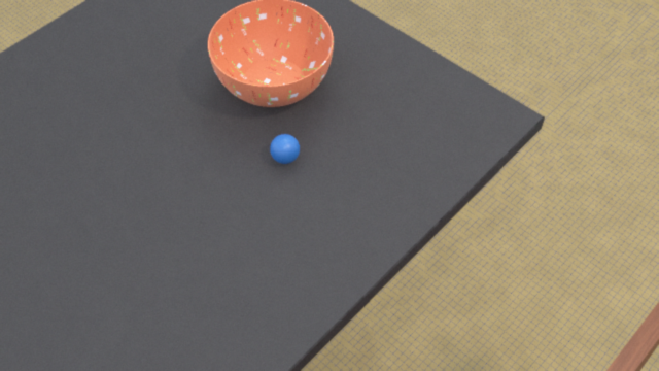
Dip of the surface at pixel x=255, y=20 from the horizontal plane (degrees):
74 deg
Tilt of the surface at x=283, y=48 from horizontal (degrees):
45 deg
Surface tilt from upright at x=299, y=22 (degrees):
16 deg
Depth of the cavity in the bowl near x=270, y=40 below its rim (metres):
0.084 m
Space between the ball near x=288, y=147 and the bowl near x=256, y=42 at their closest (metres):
0.048 m
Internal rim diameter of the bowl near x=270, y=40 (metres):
0.176 m
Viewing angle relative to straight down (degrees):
37 deg
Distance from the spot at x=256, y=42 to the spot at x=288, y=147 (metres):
0.225 m
